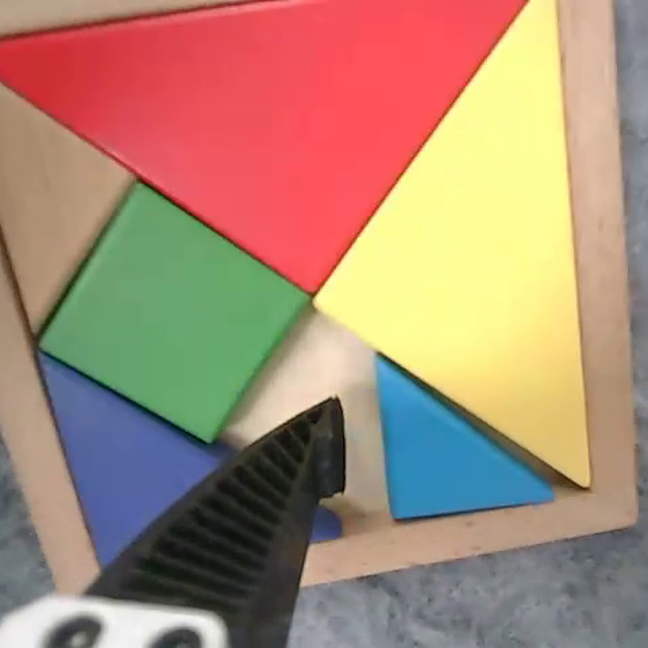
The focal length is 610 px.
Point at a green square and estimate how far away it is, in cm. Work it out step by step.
Pixel: (170, 311)
Edges: (87, 263), (257, 373)
Span in pixels = sqrt((257 - 87)^2 + (373 - 263)^2) = 202 px
True span ≈ 3.9 cm
Distance from the camera = focal length * true span / span in pixels = 610 * 3.9 / 202 = 11.8 cm
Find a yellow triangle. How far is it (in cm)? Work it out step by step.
Pixel: (488, 270)
Edges: (343, 259), (574, 242)
Span in pixels = sqrt((574 - 343)^2 + (259 - 242)^2) = 232 px
True span ≈ 4.7 cm
Distance from the camera = focal length * true span / span in pixels = 610 * 4.7 / 232 = 12.4 cm
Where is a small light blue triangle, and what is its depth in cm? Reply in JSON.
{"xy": [440, 461], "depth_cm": 12.9}
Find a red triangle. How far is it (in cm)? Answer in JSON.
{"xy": [273, 135], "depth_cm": 11.7}
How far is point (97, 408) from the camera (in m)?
0.12
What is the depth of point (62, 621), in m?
0.07
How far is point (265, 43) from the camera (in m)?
0.11
